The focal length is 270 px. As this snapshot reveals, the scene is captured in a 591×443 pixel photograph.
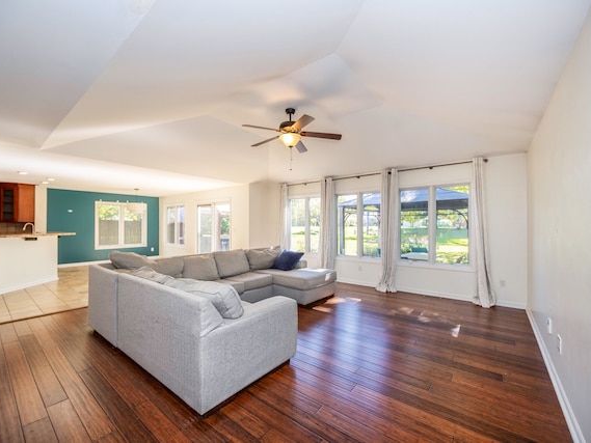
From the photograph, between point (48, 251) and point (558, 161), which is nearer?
point (558, 161)

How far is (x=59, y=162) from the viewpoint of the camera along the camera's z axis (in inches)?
192

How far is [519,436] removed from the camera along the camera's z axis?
5.63ft

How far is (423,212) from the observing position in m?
5.42

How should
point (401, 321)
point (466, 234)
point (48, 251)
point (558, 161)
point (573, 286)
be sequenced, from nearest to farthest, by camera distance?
1. point (573, 286)
2. point (558, 161)
3. point (401, 321)
4. point (466, 234)
5. point (48, 251)

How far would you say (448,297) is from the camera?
498cm

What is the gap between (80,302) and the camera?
4.65 meters

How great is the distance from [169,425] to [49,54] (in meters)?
2.44

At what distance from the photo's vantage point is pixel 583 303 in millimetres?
1622

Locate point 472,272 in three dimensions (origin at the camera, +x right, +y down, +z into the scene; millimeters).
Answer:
(3170, 914, 4760)

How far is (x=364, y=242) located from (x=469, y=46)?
186 inches

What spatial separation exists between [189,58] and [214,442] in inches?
101

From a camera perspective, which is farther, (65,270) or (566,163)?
(65,270)

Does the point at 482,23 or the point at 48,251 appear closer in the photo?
the point at 482,23

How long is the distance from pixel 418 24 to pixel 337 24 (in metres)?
0.57

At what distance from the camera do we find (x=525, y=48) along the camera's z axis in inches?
72.6

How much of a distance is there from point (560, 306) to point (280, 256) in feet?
12.8

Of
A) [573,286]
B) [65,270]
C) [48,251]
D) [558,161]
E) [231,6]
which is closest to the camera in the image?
[231,6]

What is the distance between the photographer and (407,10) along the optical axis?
67.1 inches

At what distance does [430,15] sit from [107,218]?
10.5 metres

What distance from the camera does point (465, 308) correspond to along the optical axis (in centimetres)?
434

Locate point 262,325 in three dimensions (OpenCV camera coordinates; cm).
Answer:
(-28, 89, 230)

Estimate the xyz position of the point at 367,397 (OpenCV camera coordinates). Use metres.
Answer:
(0.57, 1.39, 2.11)
